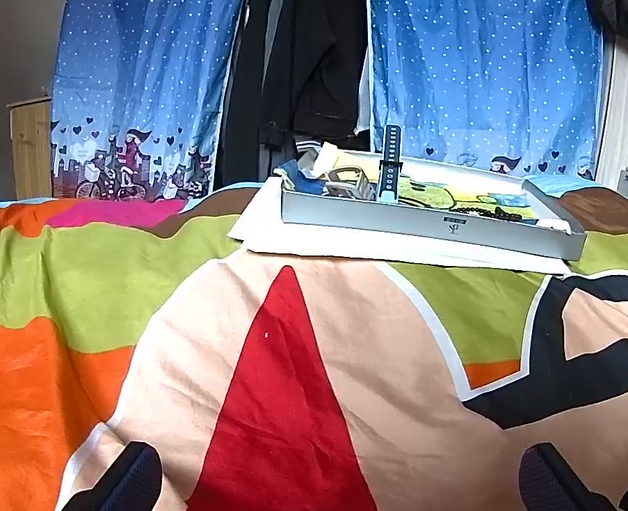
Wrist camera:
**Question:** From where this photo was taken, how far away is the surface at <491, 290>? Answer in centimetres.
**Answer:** 37.7 cm

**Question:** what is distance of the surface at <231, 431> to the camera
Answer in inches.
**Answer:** 10.9 in

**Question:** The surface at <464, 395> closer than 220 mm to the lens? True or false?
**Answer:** False

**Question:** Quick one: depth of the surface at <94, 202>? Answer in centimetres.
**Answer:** 63.2 cm

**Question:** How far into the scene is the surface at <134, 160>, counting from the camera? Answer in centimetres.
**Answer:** 119.4 cm

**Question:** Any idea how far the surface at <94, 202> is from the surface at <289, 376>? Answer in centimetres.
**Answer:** 49.7 cm

